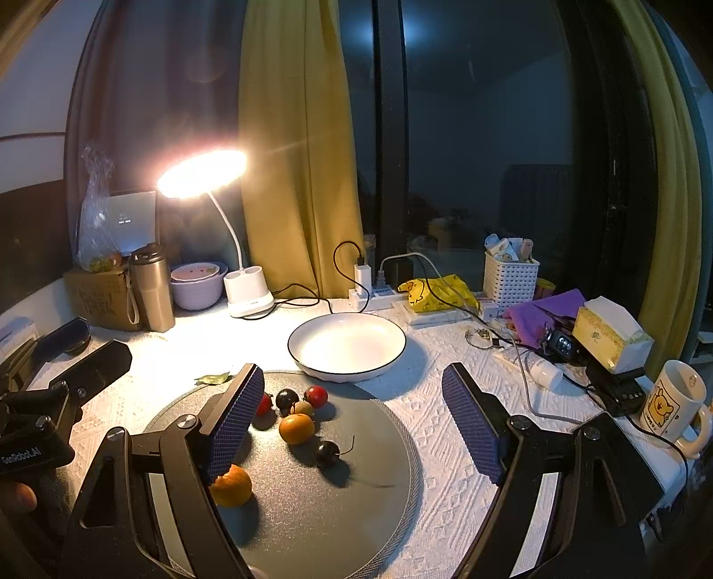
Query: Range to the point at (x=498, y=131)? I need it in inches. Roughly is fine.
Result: roughly 22 inches
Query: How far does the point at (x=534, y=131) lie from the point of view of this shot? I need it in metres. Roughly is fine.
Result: roughly 0.58 metres
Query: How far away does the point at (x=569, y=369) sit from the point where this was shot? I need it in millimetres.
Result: roughly 317 millimetres
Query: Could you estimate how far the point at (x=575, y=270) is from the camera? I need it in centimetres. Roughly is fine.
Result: roughly 75 centimetres
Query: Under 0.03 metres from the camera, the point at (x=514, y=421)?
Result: no
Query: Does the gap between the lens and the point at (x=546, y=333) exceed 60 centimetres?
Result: no
